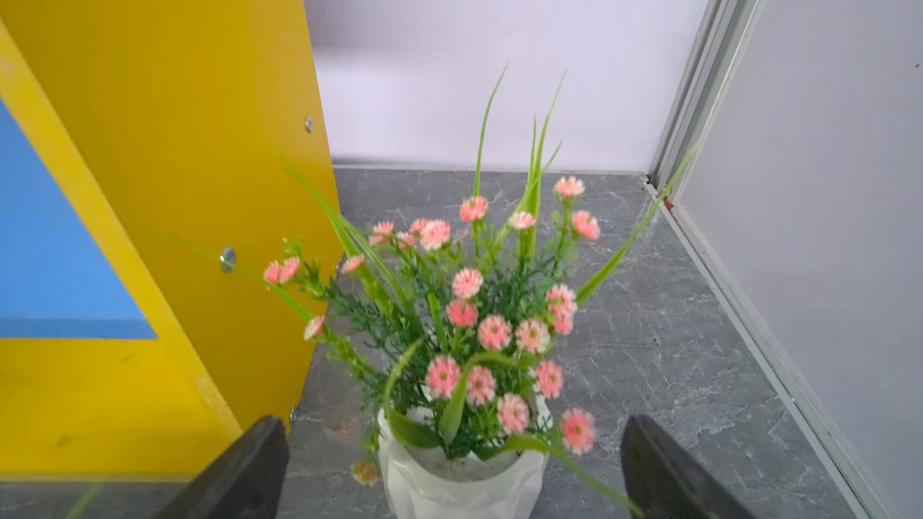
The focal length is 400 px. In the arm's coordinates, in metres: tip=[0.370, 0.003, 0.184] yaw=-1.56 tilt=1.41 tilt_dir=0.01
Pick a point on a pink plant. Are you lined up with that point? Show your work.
Pink plant: at (579, 431)
Where the gripper would land if it went straight down: below the image
Error right in the image ~ 0.036 m
Error up in the image ~ 0.011 m
Image right, in the arm's axes = (cos(yaw), sin(yaw)) = (cos(-1.56), sin(-1.56)) = (0.011, -1.000)
Image up, in the arm's axes = (-sin(yaw), cos(yaw)) = (1.000, 0.011)
Move = error right * image right + error up * image up = 0.036 * (0.011, -1.000) + 0.011 * (1.000, 0.011) = (0.011, -0.036) m
Goal = tip + move = (0.370, 0.003) + (0.011, -0.036) = (0.381, -0.033) m
Distance to move = sqrt(0.011**2 + (-0.036)**2) = 0.038 m
Lined up (within 0.02 m)? 0.038 >= 0.02, so no
